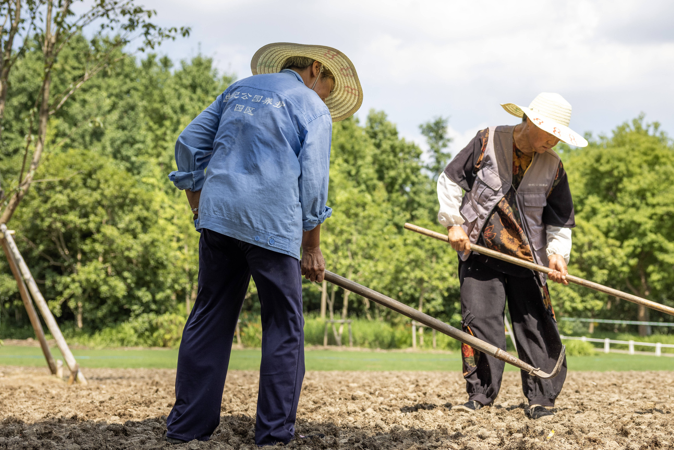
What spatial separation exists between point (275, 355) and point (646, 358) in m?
18.4

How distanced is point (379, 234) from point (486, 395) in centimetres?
2003

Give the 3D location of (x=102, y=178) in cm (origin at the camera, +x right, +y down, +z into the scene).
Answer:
(-893, -177, 3093)

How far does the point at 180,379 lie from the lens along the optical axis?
414cm

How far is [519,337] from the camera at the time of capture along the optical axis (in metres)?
5.28

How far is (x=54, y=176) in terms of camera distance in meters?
31.1

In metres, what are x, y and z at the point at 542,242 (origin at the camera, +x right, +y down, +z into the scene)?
(1.42, 0.12, 5.33)

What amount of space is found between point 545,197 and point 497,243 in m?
0.48

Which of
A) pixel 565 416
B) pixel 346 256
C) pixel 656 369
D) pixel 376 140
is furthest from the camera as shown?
pixel 376 140

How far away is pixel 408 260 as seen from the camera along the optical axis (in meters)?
25.0

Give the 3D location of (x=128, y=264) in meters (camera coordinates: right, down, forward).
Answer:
(-8.06, 1.52, 31.31)

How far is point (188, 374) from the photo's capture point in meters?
4.09

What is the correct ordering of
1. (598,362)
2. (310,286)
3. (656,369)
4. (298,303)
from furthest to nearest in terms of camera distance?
(310,286) > (598,362) > (656,369) > (298,303)

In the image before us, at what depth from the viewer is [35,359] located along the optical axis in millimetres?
15759

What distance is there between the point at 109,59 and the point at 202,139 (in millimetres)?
5970

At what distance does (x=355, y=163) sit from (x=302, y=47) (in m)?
35.1

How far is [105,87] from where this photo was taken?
4002cm

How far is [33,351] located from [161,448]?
17719 millimetres

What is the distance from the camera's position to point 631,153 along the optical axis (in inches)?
1445

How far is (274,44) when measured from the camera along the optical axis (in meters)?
4.43

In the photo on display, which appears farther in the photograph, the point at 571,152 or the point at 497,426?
the point at 571,152

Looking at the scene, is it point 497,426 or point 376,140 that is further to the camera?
point 376,140

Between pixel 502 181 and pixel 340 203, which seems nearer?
pixel 502 181
